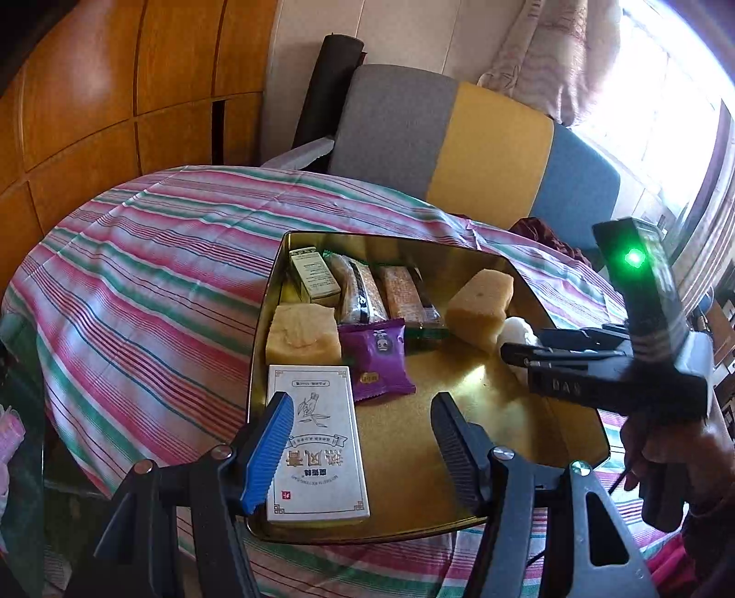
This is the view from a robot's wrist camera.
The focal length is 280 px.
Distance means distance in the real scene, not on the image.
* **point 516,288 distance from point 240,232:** 37.1 cm
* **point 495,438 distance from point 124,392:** 32.9 cm
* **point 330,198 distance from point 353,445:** 43.1 cm
